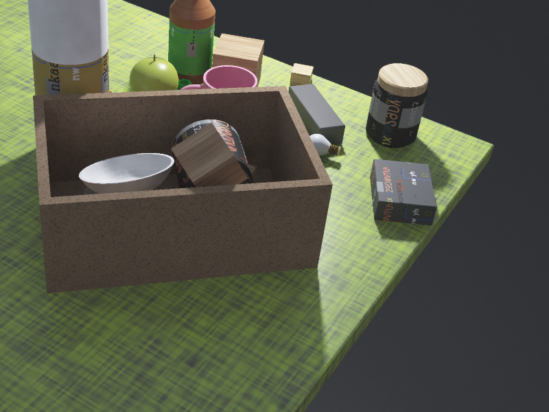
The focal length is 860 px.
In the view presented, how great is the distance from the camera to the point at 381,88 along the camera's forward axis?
1.153m

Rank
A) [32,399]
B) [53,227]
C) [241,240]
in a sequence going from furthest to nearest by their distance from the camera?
[241,240], [53,227], [32,399]

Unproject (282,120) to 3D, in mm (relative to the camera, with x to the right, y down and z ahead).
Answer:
(10, -103, 1042)

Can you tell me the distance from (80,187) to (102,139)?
68 millimetres

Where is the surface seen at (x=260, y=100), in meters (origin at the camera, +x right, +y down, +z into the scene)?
(-0.017, -0.128, 1.049)

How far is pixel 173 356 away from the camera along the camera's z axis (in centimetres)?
86.0

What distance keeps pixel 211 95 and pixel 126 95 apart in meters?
0.101

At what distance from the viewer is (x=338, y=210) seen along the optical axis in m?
1.070

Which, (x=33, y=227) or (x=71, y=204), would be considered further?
(x=33, y=227)

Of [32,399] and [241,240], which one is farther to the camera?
[241,240]

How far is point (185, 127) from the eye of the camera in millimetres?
1003

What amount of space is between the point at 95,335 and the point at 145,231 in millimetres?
116

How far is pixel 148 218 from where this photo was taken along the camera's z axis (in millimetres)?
877

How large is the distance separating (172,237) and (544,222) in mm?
1878

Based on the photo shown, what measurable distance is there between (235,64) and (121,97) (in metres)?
0.264

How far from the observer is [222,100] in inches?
40.78

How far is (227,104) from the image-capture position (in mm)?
1041

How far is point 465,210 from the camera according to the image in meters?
2.554

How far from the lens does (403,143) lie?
1.184 meters

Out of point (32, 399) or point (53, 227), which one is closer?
point (32, 399)

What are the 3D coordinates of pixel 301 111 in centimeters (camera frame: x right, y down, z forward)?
(3.8, -13.2, 120.3)

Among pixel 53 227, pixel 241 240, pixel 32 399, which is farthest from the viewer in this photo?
pixel 241 240

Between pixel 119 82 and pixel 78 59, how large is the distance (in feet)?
0.913
